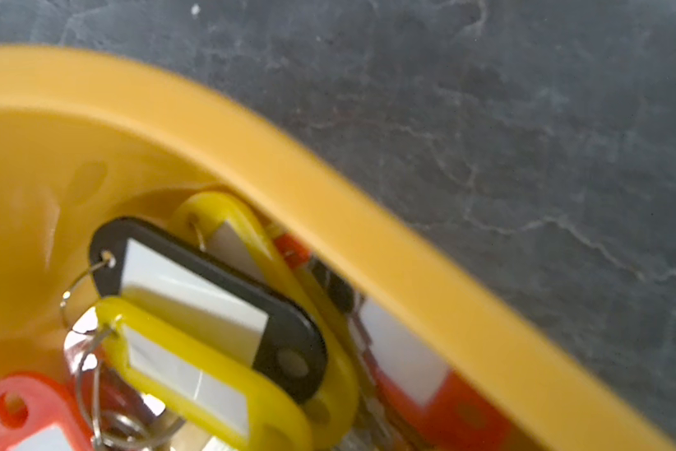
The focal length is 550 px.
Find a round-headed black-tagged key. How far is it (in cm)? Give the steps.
Pixel: (234, 313)
Opposite edges: (91, 240), (325, 367)
Size in the image = √((325 − 91)² + (367 − 240)²) = 266 px
Physical size ≈ 4.7 cm
Depth = focal length × physical size ÷ size in the image = 550 × 4.7 ÷ 266 = 9.7 cm
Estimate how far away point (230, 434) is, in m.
0.096
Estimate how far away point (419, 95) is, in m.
0.109
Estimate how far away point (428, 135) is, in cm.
10.8
